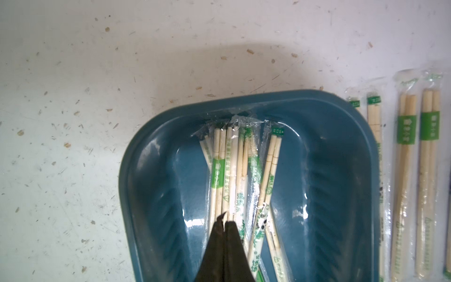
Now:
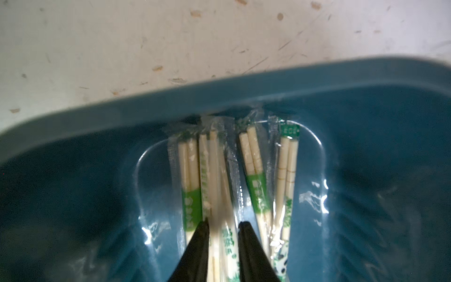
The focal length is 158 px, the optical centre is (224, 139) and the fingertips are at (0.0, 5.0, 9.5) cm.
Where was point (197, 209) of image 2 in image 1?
[222, 173]
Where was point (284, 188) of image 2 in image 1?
[269, 167]
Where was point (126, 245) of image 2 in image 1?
[169, 201]
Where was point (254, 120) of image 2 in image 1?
[257, 121]
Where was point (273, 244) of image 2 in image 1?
[258, 207]
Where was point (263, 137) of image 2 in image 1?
[260, 134]
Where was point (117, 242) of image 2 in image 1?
[164, 197]
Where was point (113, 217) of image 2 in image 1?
[162, 177]
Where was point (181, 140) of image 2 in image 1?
[217, 129]
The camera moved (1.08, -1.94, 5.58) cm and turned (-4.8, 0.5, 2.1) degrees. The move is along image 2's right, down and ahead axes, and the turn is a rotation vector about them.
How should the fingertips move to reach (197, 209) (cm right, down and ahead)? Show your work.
Match in image 1: (222, 173)
Lens distortion: small
With the camera's turn undone = (222, 173) rotated by (4.8, -0.5, -2.1) degrees = (222, 159)
Parallax in y = 159 − 209 = -50 px
Pixels from centre = 159 − 139 = 20 px
Depth = (focal length × move down − pixels from centre × move ahead) ÷ parallax = (158 × (-1.94) − 20 × 5.58) ÷ (-50) = (-306.52 − 111.6) ÷ (-50) = -418.12 ÷ (-50) = 8.4 cm
Right of the camera ≈ -1.5 cm
Down from the camera ≈ 3.5 cm
Offset = (right, down, depth) − fingertips = (-1.5, 3.5, 8.4) − (0.0, 5.0, 9.5) = (-1.5, -1.5, -1.1) cm
If I closed now, would that point be between the fingertips? no
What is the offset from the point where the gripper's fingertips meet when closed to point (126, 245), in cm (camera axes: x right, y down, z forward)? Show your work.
Match in image 1: (169, 201)
Lens distortion: small
With the camera's turn undone = (169, 201) rotated by (4.8, -0.5, -2.1) degrees = (171, 188)
Parallax in y = 188 − 245 = -57 px
Pixels from centre = 188 − 139 = 49 px
Depth = (focal length × move down − pixels from centre × move ahead) ÷ parallax = (158 × (-1.94) − 49 × 5.58) ÷ (-57) = (-306.52 − 273.42) ÷ (-57) = -579.94 ÷ (-57) = 10.2 cm
Right of the camera ≈ -6.4 cm
Down from the camera ≈ 6.4 cm
Offset = (right, down, depth) − fingertips = (-6.4, 6.4, 10.2) − (0.0, 5.0, 9.5) = (-6.4, 1.4, 0.7) cm
If I closed now, would that point be between the fingertips? no
